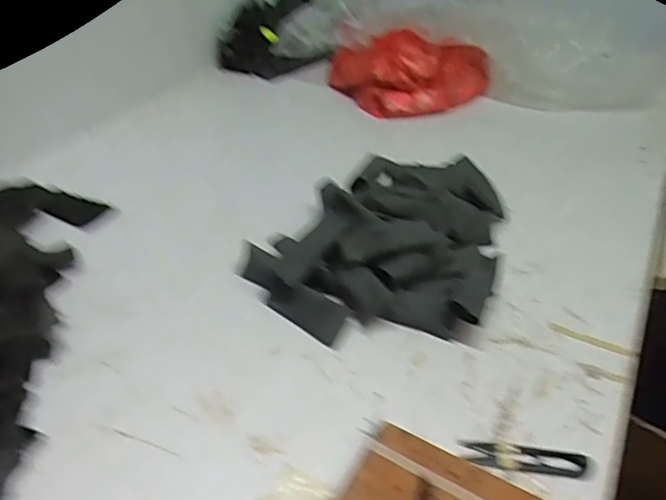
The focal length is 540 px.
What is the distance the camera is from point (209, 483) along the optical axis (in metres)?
0.435

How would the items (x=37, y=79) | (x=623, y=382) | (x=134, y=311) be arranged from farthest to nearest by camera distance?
1. (x=37, y=79)
2. (x=134, y=311)
3. (x=623, y=382)

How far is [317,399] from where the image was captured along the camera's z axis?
0.496 m

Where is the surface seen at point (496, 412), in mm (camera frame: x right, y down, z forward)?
(148, 147, 486)

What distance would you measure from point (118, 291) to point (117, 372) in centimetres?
11.5

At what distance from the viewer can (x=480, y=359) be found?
1.744 ft

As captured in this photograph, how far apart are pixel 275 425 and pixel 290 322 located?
4.79 inches

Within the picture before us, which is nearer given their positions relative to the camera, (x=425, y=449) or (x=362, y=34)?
(x=425, y=449)

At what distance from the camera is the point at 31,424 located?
1.555ft

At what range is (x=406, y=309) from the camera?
0.569 meters

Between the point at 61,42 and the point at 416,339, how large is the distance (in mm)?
667

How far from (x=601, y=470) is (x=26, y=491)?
46.2 cm

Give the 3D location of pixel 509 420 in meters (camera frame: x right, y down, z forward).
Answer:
(0.157, 0.152, 0.478)

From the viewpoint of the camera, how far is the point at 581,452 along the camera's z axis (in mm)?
447

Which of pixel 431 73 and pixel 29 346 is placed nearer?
pixel 29 346

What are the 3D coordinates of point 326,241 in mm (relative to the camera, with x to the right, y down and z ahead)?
(-7, -9, 600)

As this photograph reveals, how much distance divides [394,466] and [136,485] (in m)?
0.210

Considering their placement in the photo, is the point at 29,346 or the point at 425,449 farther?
the point at 29,346

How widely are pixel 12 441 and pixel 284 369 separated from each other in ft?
0.780

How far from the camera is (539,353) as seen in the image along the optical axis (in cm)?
53.5

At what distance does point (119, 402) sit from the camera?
495mm

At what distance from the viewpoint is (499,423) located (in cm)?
47.7

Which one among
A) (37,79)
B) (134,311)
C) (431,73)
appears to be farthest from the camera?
(431,73)
